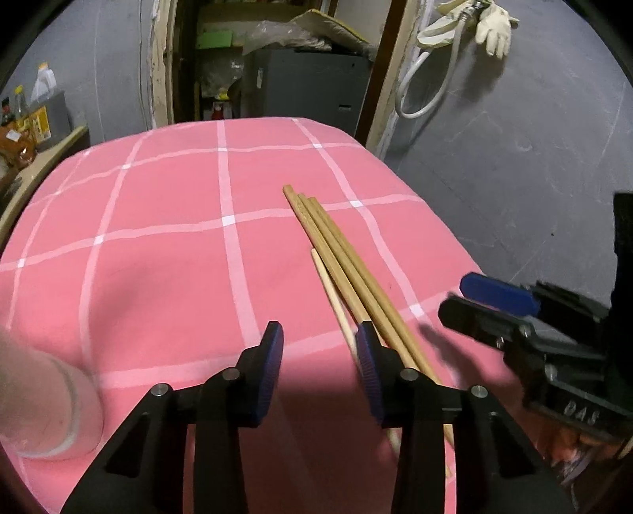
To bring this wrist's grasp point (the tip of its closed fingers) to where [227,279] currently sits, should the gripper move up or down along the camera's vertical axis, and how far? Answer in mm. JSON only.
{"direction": "up", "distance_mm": 27}

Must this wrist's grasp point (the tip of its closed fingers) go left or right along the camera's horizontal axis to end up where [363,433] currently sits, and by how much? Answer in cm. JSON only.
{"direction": "right", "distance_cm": 2.3}

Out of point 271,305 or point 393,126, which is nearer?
point 271,305

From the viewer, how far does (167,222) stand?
0.154 m

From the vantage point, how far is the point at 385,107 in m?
0.683

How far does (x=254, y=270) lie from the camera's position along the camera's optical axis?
147mm

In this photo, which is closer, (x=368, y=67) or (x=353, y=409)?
(x=353, y=409)

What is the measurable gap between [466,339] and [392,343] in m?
0.065

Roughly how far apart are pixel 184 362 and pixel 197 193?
0.136 meters

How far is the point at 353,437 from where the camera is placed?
96 millimetres

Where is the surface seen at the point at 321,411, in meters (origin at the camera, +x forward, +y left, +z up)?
(0.103, -0.001, -0.070)

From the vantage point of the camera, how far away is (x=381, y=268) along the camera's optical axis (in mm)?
168

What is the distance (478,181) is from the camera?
0.568 m

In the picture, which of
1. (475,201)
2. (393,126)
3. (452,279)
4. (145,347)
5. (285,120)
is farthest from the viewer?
(393,126)

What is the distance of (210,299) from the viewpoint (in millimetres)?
129

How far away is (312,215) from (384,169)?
13.6cm

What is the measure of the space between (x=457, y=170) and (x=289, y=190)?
2.223 feet

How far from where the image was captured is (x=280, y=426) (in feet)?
0.313

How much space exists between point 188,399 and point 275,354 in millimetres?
44

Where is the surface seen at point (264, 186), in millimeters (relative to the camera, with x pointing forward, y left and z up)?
(196, 45, 68)

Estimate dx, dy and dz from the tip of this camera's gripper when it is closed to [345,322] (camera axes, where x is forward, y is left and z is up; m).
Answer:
(0.005, -0.016, 0.003)

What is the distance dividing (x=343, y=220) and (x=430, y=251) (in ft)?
0.257

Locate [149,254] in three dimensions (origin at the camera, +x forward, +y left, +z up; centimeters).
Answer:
(13.5, 11.3, 0.9)

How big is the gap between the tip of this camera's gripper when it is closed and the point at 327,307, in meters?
0.017

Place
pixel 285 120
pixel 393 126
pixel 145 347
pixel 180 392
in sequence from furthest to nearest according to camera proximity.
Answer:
pixel 393 126
pixel 285 120
pixel 145 347
pixel 180 392

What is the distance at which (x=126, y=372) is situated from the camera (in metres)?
0.090

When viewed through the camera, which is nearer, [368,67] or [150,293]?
[150,293]
